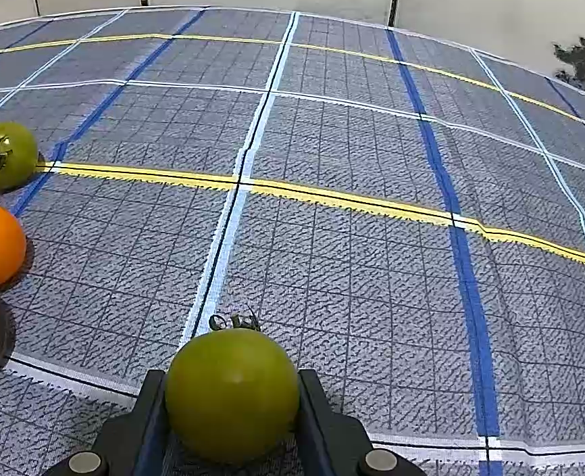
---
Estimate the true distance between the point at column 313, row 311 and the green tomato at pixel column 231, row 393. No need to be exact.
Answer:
6 cm.
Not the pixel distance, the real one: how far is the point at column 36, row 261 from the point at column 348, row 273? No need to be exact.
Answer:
13 cm.
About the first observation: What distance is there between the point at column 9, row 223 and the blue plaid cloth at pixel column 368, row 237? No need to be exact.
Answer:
15 cm.
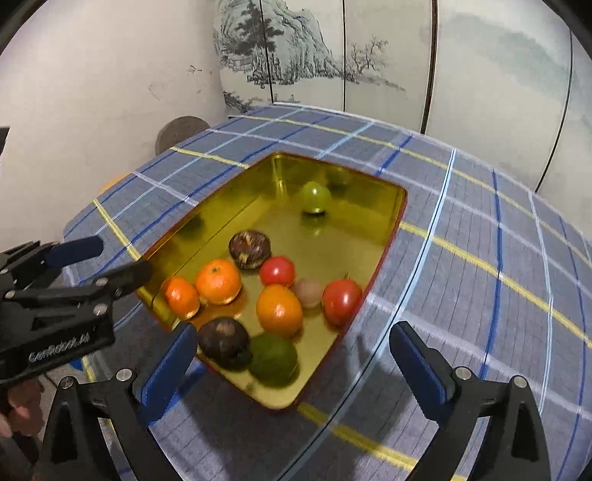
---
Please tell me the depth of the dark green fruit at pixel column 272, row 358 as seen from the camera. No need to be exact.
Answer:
14 cm.
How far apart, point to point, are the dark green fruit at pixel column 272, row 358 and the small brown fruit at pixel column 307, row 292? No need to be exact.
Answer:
6 cm.
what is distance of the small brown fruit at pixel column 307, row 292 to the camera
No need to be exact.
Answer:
18 cm.
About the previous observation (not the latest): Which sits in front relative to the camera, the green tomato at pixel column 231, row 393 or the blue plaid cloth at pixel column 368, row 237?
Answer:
The green tomato.
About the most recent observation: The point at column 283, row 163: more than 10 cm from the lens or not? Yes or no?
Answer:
Yes.
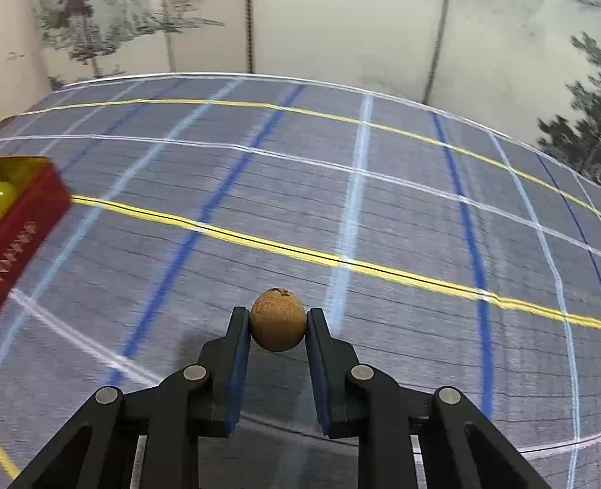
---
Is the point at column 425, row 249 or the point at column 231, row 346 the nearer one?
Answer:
The point at column 231, row 346.
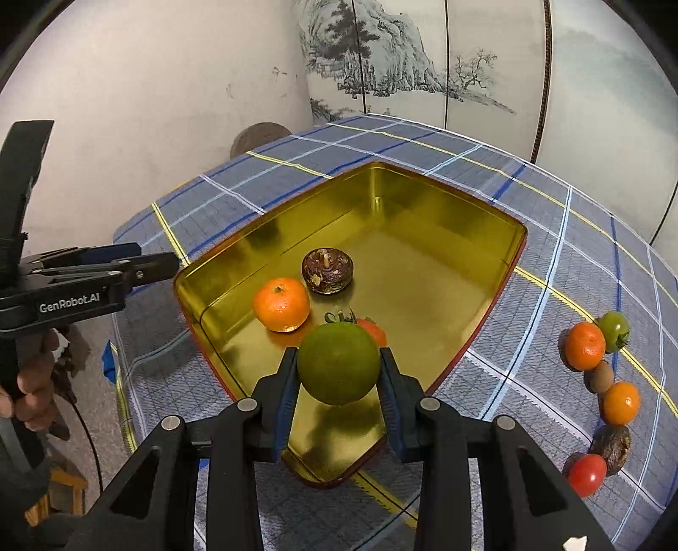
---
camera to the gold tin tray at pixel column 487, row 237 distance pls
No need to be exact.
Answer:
21 cm.
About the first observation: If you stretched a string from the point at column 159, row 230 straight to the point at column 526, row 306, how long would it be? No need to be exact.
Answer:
16 cm.
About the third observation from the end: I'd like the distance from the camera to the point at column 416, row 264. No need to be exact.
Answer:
22 cm.
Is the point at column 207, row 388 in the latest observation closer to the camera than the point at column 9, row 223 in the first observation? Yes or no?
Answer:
No.
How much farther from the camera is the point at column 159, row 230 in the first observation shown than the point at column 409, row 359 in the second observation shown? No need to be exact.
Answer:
9 cm.
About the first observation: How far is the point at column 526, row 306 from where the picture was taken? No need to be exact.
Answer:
16 cm.
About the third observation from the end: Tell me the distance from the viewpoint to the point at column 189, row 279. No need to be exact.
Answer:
22 cm.
